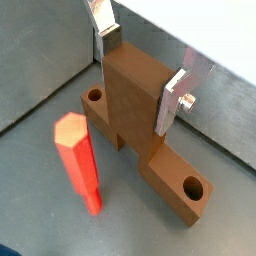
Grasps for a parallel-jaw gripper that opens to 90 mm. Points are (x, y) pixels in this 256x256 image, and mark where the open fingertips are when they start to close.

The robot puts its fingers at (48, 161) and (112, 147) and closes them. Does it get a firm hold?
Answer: Yes

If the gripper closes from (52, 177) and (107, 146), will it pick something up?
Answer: Yes

